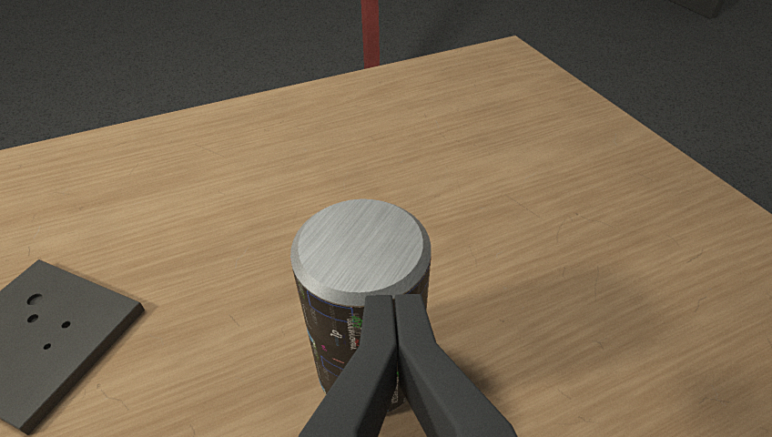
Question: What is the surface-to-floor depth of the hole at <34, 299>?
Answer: 0.3 cm

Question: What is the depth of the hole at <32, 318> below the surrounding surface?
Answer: 0.4 cm

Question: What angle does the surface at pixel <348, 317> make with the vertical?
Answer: 0 deg

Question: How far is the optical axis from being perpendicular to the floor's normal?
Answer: 45 deg

